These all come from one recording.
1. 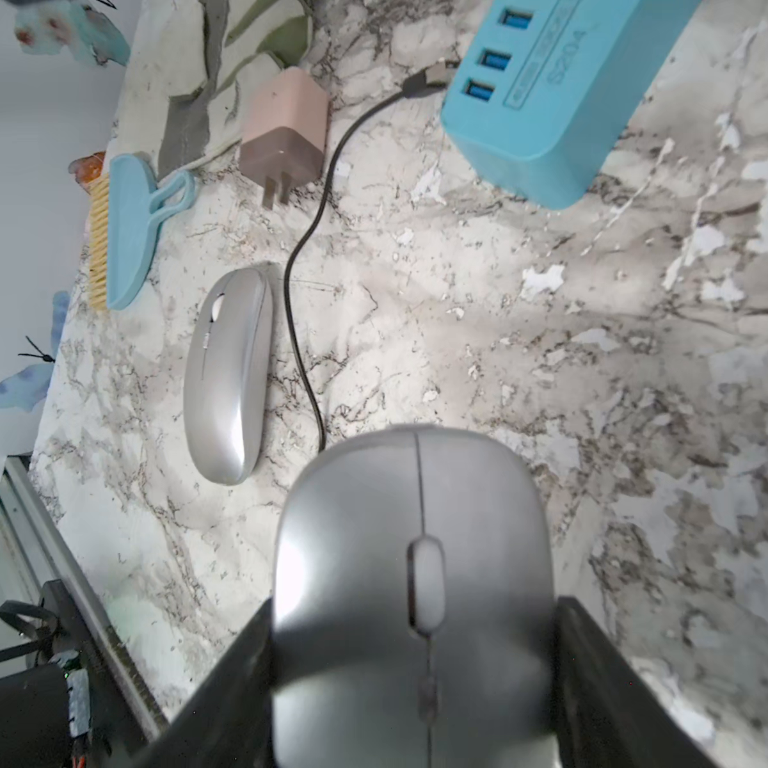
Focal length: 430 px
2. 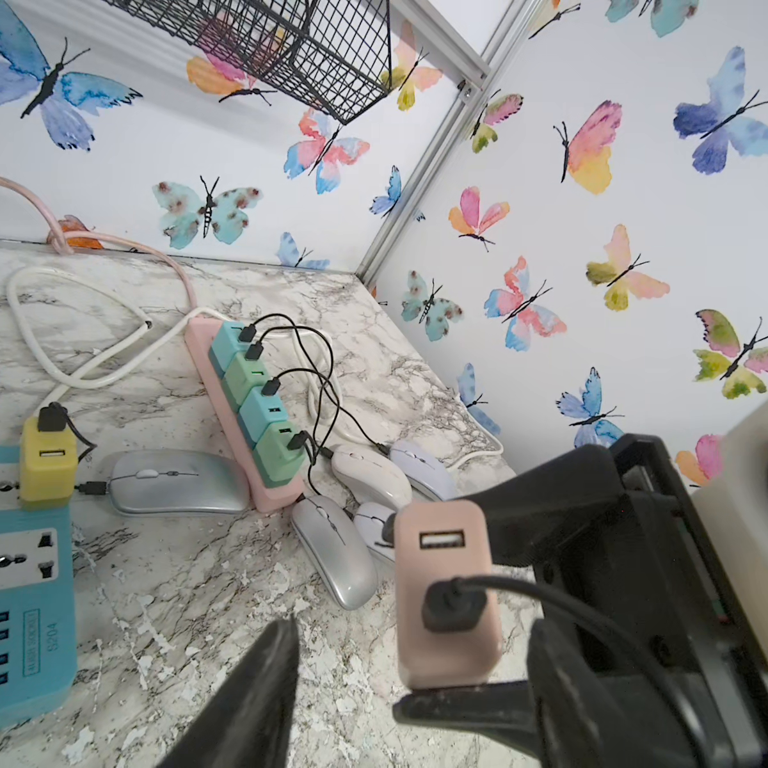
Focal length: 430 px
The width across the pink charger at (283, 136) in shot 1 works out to 1.8 inches.
